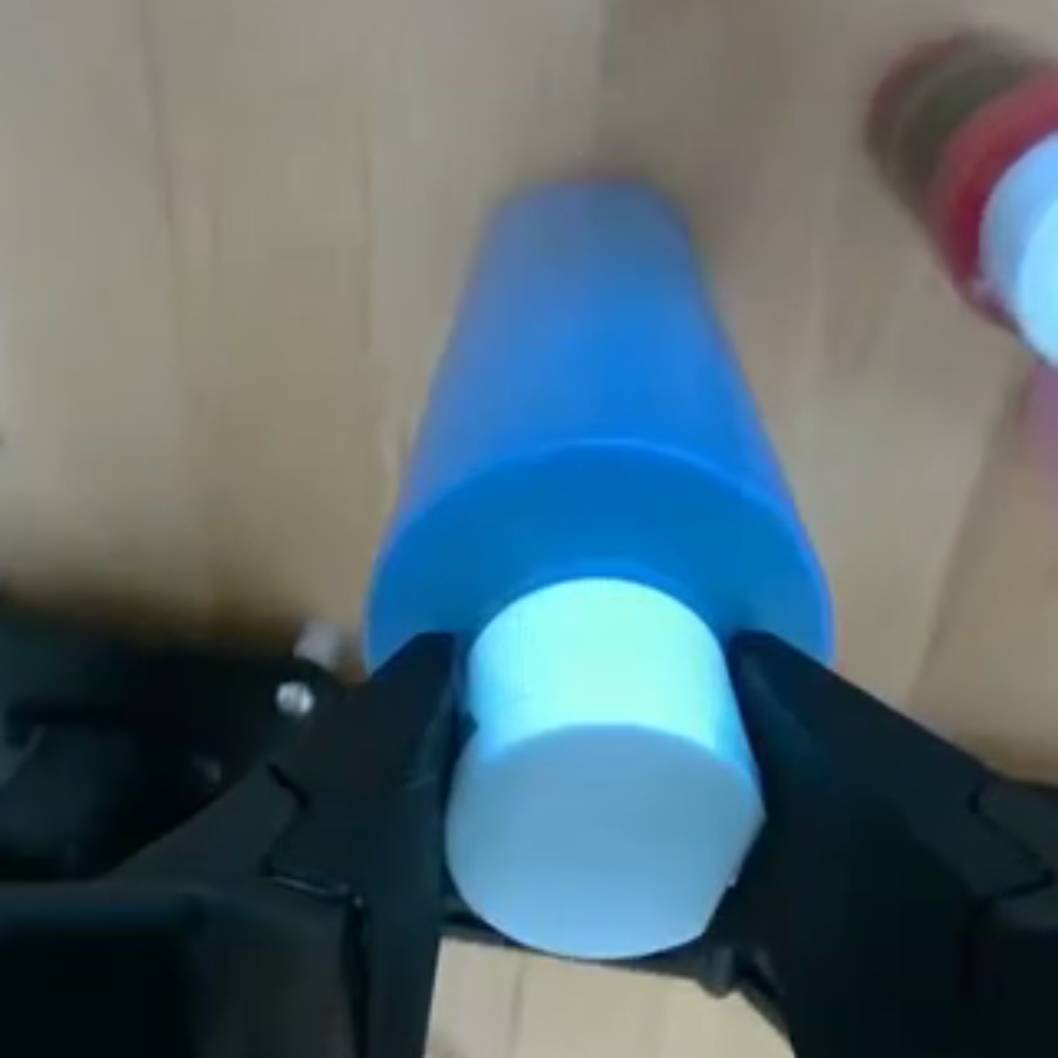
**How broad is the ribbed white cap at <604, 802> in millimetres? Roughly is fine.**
Probably around 24 mm.

